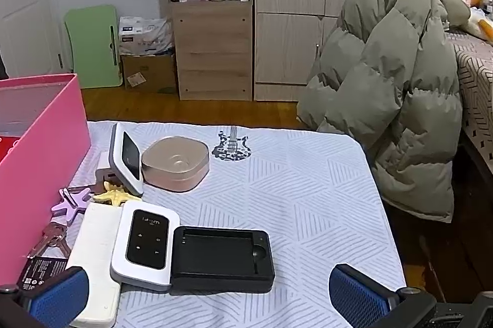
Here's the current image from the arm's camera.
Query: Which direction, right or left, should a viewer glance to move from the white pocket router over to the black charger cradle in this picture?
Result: right
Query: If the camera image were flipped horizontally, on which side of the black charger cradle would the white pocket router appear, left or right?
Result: right
